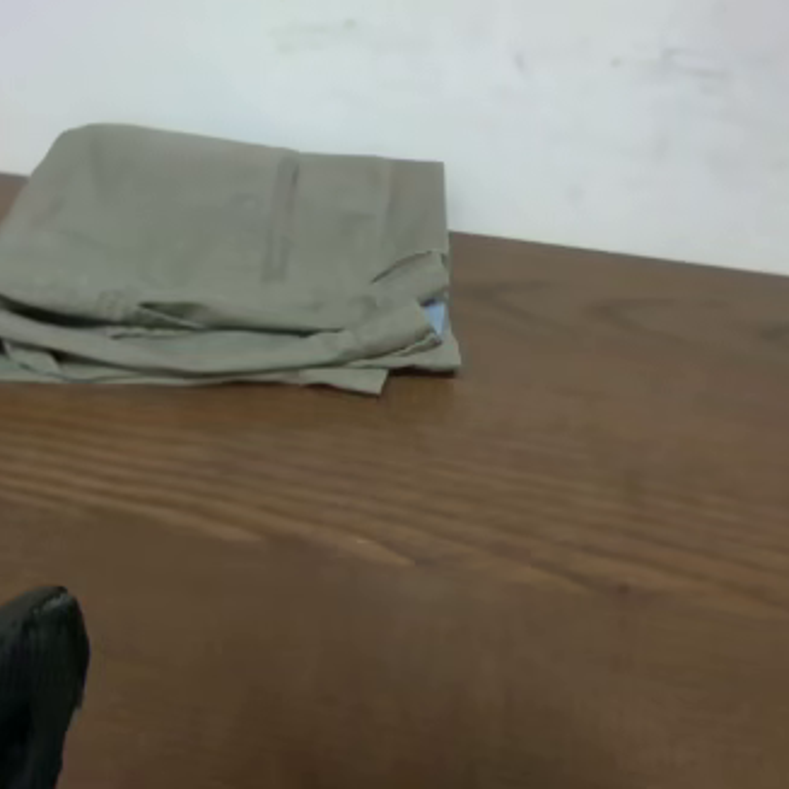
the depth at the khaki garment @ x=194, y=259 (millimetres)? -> 483
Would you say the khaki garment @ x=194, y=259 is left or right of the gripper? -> left
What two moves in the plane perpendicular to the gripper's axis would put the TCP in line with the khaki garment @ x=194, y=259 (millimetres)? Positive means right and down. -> (-164, 86)
